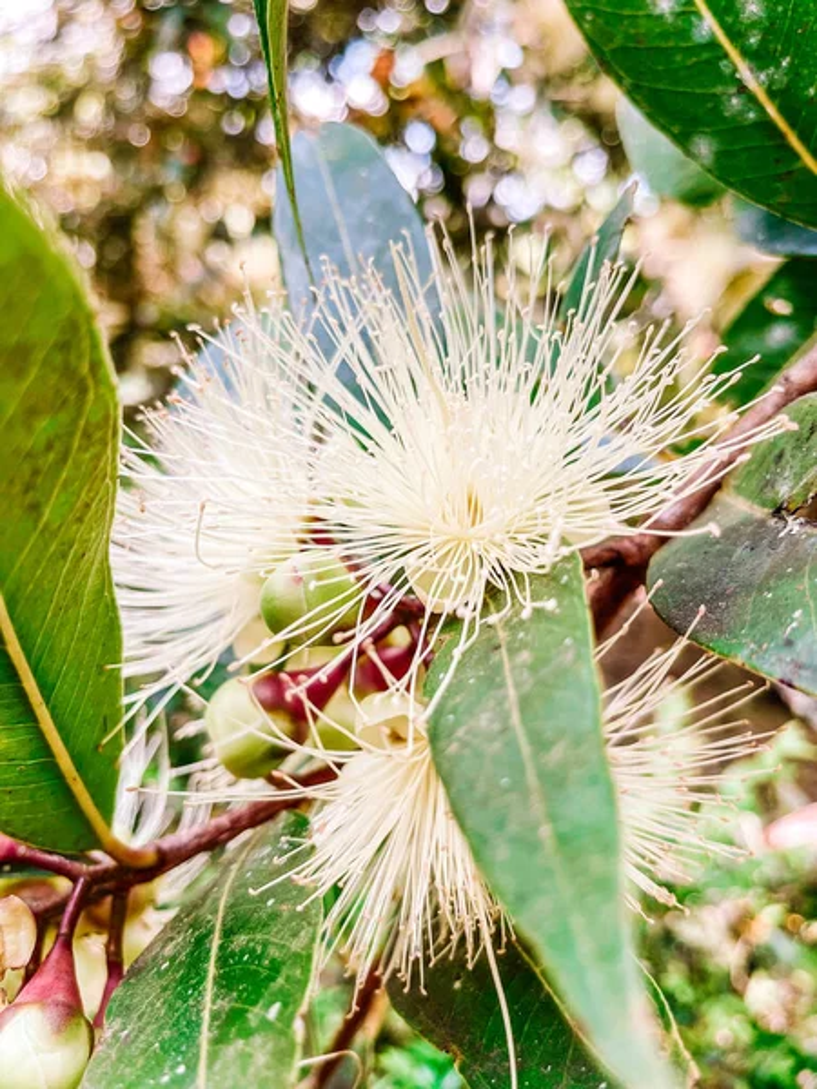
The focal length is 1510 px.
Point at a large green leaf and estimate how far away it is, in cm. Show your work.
Location: (345, 218)
Edges: (344, 378), (345, 126)
Size in pixels = √((345 - 344)² + (378 - 126)²) = 252 px
True size ≈ 5.3 cm
Depth = focal length × true size / size in pixels = 1510 × 5.3 / 252 = 31.8 cm
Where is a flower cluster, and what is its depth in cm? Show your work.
Location: (407, 549)
Edges: (364, 973), (445, 249)
Size in pixels = √((445 - 364)² + (973 - 249)²) = 729 px
True size ≈ 12.2 cm
Depth = focal length × true size / size in pixels = 1510 × 12.2 / 729 = 25.3 cm
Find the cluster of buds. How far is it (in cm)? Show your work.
Location: (314, 674)
Edges: (231, 774), (376, 596)
Size in pixels = √((376 - 231)² + (774 - 596)²) = 230 px
True size ≈ 3.8 cm
Depth = focal length × true size / size in pixels = 1510 × 3.8 / 230 = 24.9 cm
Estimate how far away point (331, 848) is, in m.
0.25
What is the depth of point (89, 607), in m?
0.22
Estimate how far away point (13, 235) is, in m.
0.17
